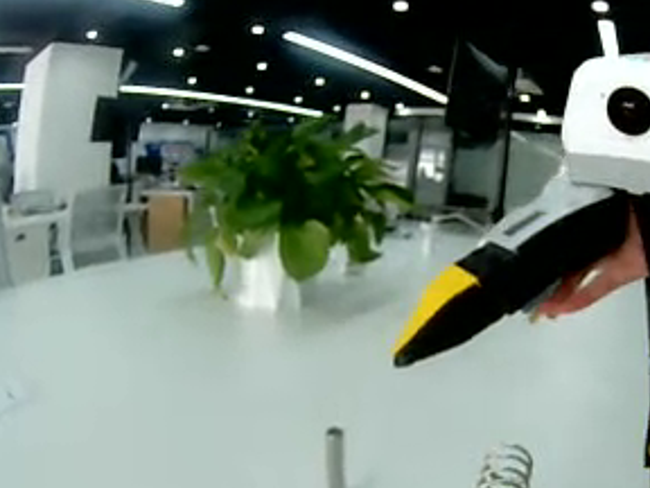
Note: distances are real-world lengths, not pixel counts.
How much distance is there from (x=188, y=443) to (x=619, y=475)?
35.8 centimetres

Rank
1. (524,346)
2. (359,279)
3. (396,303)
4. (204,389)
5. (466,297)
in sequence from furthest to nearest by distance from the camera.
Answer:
(359,279)
(396,303)
(524,346)
(204,389)
(466,297)

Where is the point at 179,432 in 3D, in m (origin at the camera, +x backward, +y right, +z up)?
(-0.385, -0.136, -0.153)

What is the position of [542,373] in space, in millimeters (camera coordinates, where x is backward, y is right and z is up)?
(-500, 252, -149)

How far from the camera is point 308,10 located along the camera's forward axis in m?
4.600

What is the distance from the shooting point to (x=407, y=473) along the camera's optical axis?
1.055ft

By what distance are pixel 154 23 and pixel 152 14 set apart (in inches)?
8.93

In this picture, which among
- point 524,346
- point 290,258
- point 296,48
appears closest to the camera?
point 524,346

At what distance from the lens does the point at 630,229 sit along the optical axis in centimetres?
20.0

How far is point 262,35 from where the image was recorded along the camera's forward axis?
5200mm

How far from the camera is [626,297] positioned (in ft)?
3.032

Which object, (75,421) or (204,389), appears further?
(204,389)

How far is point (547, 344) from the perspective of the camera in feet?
1.985

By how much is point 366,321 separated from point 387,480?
1.263ft

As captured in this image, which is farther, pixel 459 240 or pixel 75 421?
pixel 459 240

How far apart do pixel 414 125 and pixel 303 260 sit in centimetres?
595.7

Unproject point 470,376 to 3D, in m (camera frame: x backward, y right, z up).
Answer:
(-0.498, 0.160, -0.146)

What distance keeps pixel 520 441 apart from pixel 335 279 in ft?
2.097

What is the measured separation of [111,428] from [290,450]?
17.5 cm

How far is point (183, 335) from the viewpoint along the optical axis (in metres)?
0.633

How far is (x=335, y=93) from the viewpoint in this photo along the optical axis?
21.133 feet

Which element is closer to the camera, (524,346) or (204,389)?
(204,389)

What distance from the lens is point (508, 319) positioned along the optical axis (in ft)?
2.358
